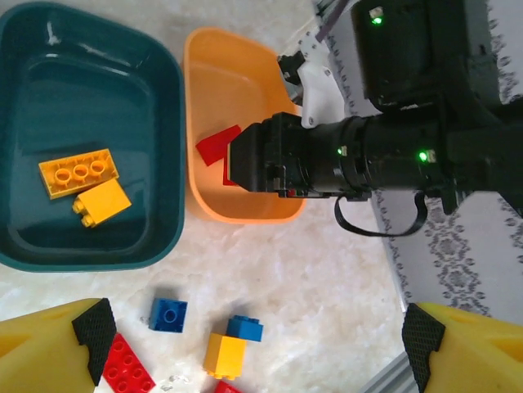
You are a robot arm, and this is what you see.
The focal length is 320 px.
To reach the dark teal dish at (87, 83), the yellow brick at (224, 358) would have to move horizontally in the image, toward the left.
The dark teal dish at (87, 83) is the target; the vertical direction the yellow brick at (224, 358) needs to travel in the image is up.
